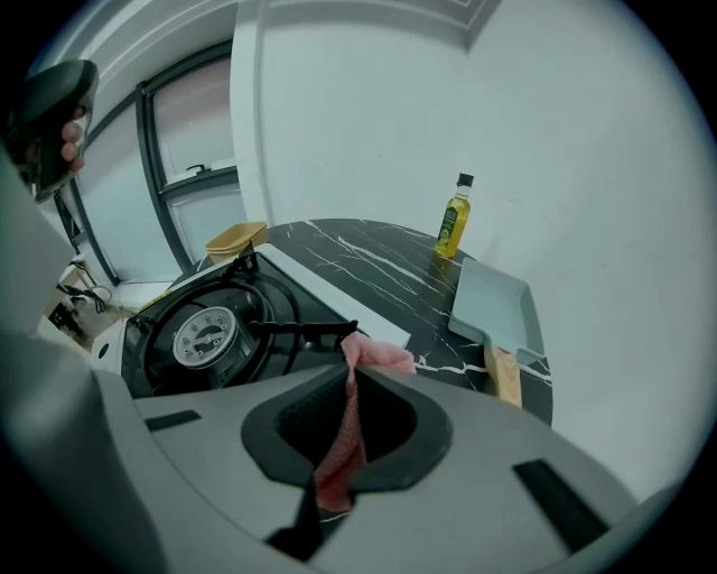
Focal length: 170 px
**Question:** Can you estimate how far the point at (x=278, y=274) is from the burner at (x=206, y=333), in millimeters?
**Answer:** The burner at (x=206, y=333) and the point at (x=278, y=274) sit about 103 millimeters from each other.

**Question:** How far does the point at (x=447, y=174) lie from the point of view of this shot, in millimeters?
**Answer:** The z-distance from the camera to the point at (x=447, y=174) is 723 millimeters.

